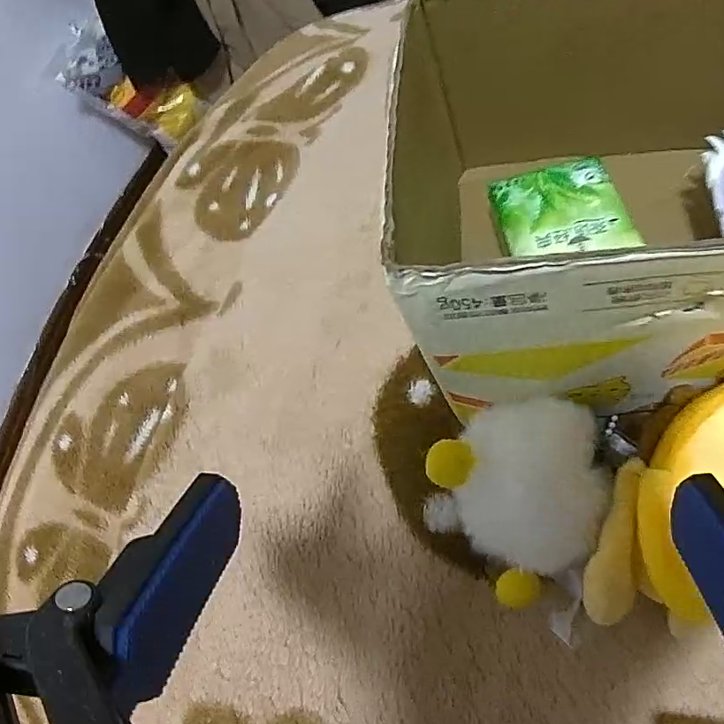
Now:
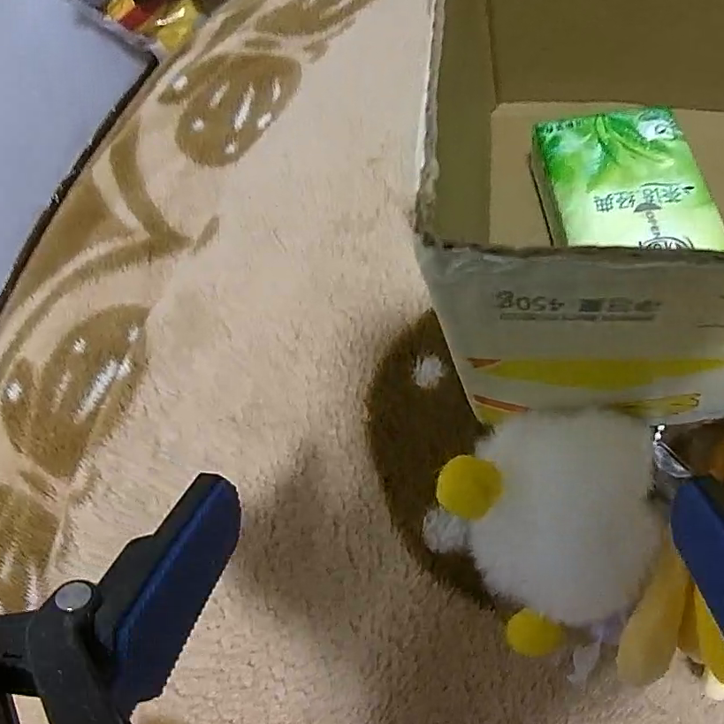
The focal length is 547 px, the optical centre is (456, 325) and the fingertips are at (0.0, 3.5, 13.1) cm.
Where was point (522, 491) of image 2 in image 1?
[491, 462]
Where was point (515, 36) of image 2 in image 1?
[469, 114]
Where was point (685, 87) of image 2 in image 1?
[619, 135]
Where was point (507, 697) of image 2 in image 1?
[505, 655]
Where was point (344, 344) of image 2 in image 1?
[352, 375]
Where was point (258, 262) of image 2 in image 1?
[277, 318]
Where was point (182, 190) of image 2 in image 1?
[205, 263]
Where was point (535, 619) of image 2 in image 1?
[516, 576]
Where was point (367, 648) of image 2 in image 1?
[383, 617]
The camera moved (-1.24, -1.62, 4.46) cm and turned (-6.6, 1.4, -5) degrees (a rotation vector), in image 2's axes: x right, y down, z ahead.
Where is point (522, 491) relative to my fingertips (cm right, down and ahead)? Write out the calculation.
In image 1: (491, 462)
Lens distortion: small
Corrected for the turn = (491, 462) rotated by (6.6, -1.4, 5) degrees = (468, 398)
Disparity in y = 398 − 491 = -93 px
Pixels from centre = 398 − 325 = 73 px
Depth = (focal length × move down − pixels from centre × move ahead) ÷ disparity = (547 × (-1.62) − 73 × 4.46) ÷ (-93) = (-886.14 − 325.58) ÷ (-93) = -1211.72 ÷ (-93) = 13.0 cm
Right of the camera ≈ 1.6 cm
Down from the camera ≈ 4.1 cm
From the fingertips = (right, down, depth) − fingertips = (1.6, 4.1, 13.0) − (0.0, 3.5, 13.1) = (1.6, 0.6, -0.1) cm
Between the fingers? yes
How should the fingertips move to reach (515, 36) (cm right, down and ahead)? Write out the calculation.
In image 1: (469, 114)
Lens distortion: too large to triangulate
Estimated depth ≈ 18.8 cm
Right of the camera ≈ 2.3 cm
Down from the camera ≈ -11.1 cm
From the fingertips = (right, down, depth) − fingertips = (2.3, -11.1, 18.8) − (0.0, 3.5, 13.1) = (2.3, -14.6, 5.7) cm
Between the fingers? no
